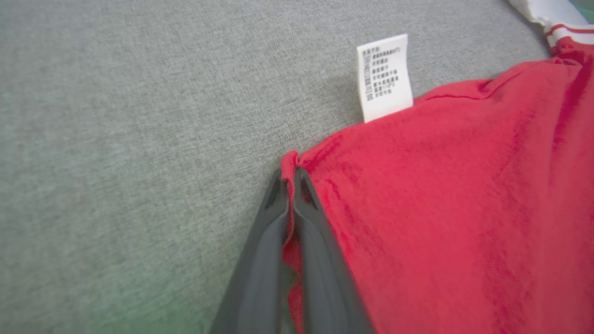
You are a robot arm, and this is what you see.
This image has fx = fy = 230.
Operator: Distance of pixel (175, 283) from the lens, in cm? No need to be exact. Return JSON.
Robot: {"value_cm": 8}
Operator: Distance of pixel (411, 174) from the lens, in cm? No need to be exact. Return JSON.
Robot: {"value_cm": 10}
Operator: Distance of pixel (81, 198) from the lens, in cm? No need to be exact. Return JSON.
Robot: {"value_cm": 8}
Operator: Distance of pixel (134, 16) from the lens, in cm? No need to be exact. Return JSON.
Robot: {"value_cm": 11}
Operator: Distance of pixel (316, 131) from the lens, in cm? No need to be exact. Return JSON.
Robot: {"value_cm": 10}
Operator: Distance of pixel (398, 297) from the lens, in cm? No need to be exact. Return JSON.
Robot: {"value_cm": 8}
